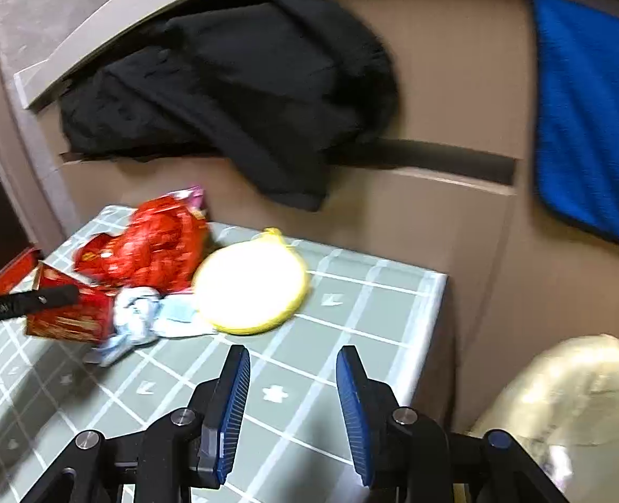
Which one's further back, the point at 111,317 or the point at 368,235?
point at 368,235

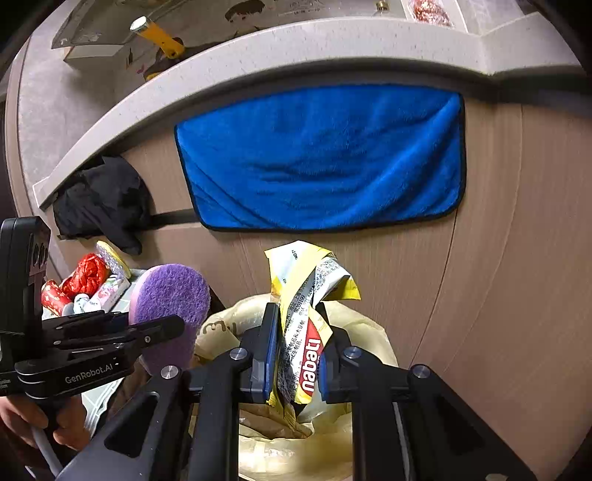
Which one's further back, the point at 194,77 or the point at 423,76?
point at 194,77

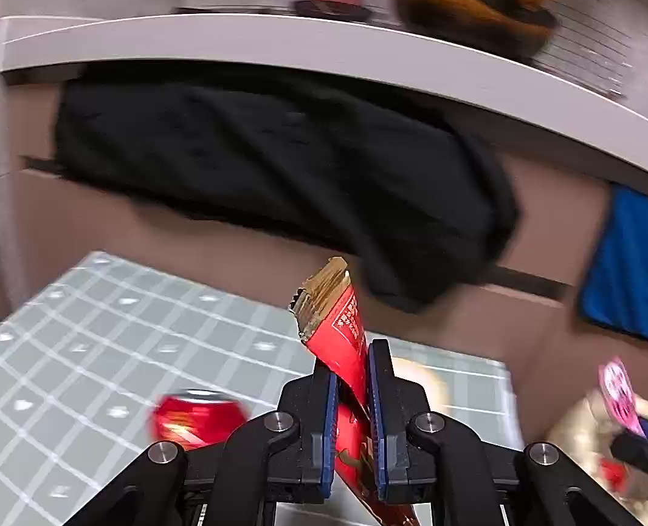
Which one's further back, the point at 465,314 or the point at 118,427?
point at 465,314

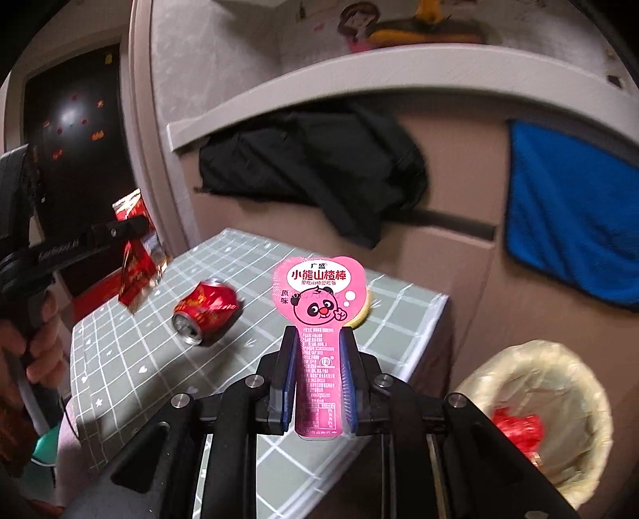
Which one's further back, the point at 482,91 or the point at 476,260?
point at 476,260

